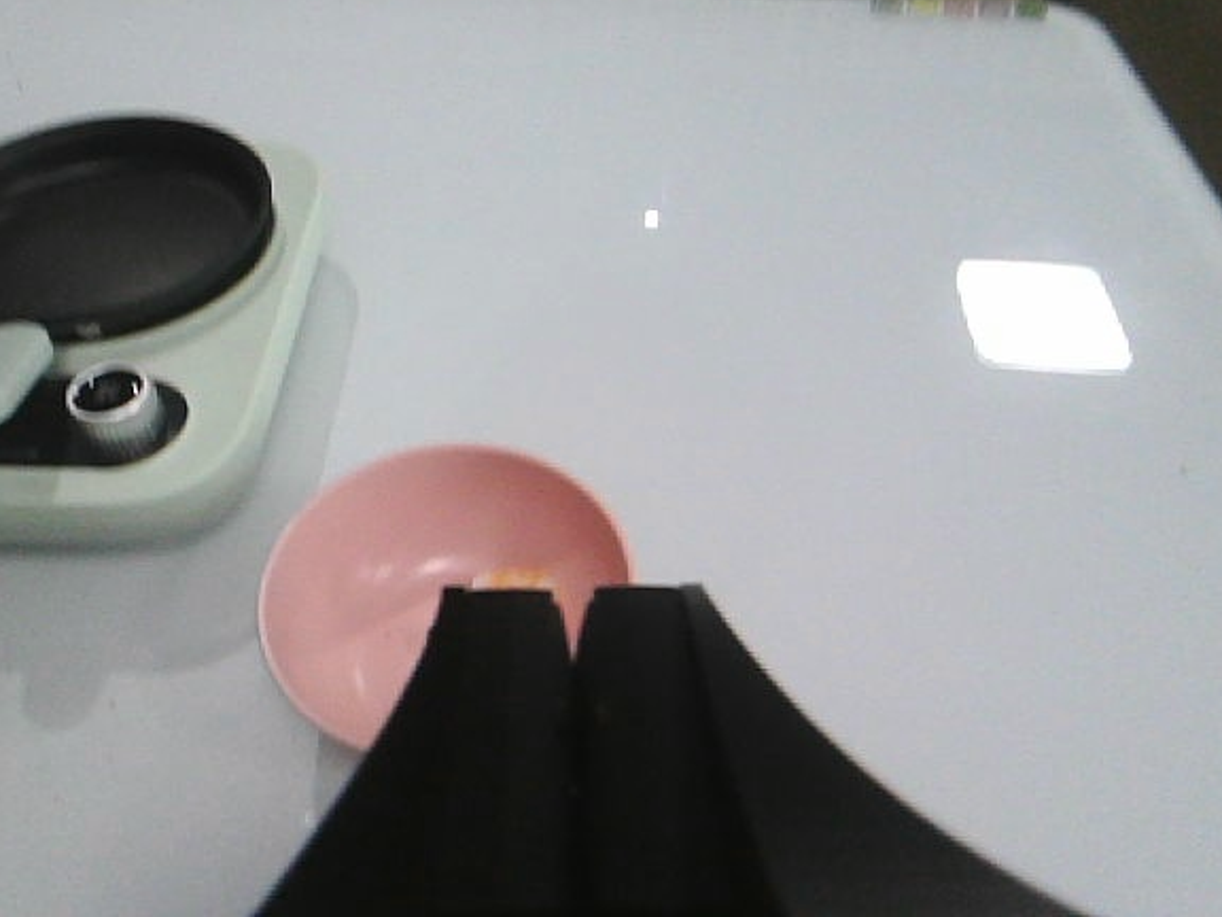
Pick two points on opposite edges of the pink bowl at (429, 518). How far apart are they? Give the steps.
Physical size ≈ 13.3 cm
Edge pixels: (266, 655), (590, 496)
Apparent size = √((590 − 266)² + (655 − 496)²) = 361 px
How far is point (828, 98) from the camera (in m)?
0.73
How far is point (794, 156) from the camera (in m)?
0.68
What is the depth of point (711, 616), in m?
0.11
